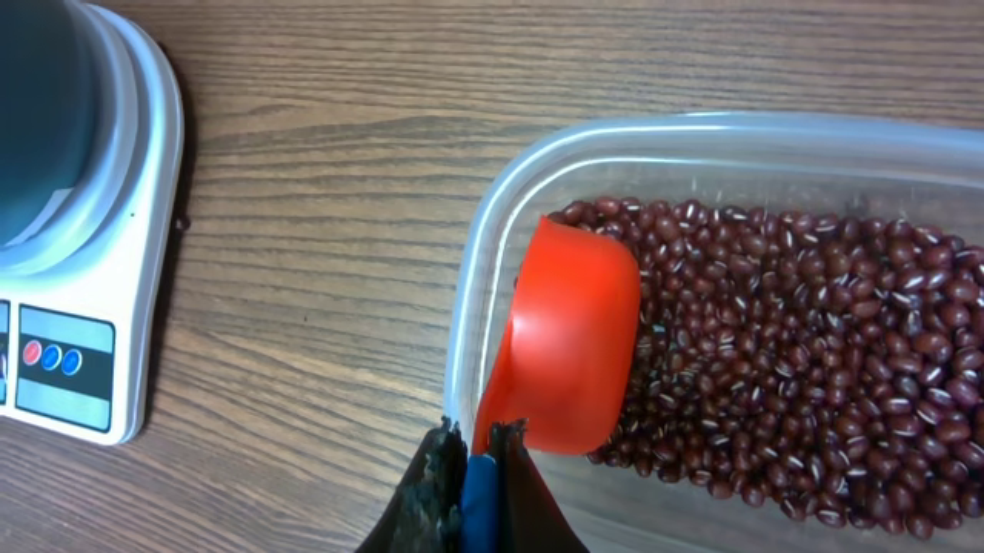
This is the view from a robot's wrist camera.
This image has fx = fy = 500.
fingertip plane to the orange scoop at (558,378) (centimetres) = 2.1
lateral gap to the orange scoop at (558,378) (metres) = right 0.016
